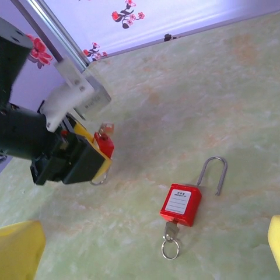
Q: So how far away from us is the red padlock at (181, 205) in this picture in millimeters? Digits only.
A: 279
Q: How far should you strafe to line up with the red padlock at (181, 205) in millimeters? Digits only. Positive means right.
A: 35
